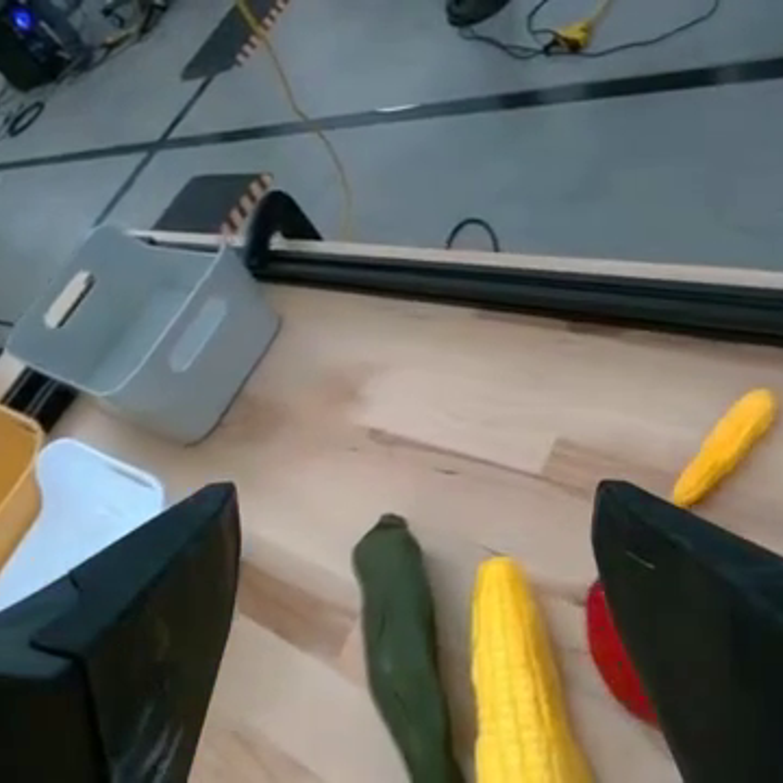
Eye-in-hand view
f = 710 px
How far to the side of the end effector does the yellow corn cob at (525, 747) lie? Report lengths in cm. right by 5 cm
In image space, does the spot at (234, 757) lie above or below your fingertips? below
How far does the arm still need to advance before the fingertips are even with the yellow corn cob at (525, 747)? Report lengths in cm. roughly 10 cm
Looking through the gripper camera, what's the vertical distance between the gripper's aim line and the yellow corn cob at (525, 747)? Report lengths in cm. down by 16 cm
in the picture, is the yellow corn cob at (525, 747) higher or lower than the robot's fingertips lower
